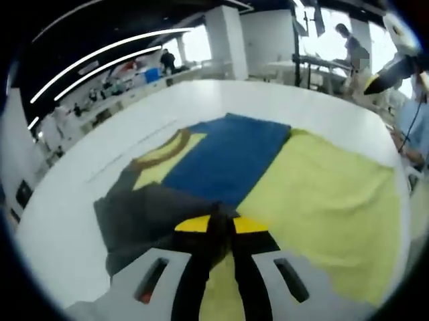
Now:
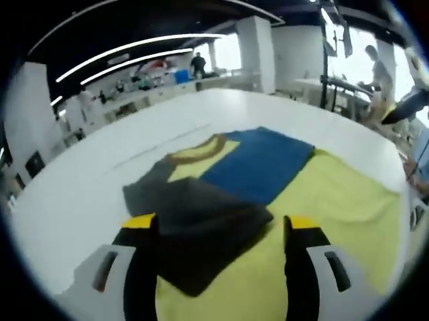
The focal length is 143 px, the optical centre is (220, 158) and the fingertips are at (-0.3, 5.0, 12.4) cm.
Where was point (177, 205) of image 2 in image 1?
[144, 216]
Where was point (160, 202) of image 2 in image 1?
[127, 215]
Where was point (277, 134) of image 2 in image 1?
[245, 119]
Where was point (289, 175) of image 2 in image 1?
[265, 162]
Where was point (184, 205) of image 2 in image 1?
[147, 217]
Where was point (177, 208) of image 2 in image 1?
[145, 221]
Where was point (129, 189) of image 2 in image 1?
[99, 204]
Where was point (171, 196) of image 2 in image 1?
[137, 207]
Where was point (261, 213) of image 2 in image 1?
[228, 213]
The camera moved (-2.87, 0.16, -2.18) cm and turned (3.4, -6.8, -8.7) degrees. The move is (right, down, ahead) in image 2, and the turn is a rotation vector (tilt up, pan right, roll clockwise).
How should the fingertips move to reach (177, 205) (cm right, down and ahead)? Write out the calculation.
Same point in image 1: (144, 216)
Lens distortion: too large to triangulate
Estimated depth ≈ 16.8 cm
Right of the camera ≈ -5.4 cm
Down from the camera ≈ 6.0 cm
From the fingertips = (right, down, depth) − fingertips = (-5.4, 6.0, 16.8) − (-0.3, 5.0, 12.4) = (-5.1, 1.0, 4.4) cm
Would the fingertips close on that exact spot? no
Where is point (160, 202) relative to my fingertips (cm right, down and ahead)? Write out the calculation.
Same point in image 1: (127, 215)
Lens distortion: too large to triangulate
Estimated depth ≈ 17.5 cm
Right of the camera ≈ -8.1 cm
Down from the camera ≈ 6.1 cm
From the fingertips = (right, down, depth) − fingertips = (-8.1, 6.1, 17.5) − (-0.3, 5.0, 12.4) = (-7.8, 1.1, 5.1) cm
Would the fingertips close on that exact spot? no
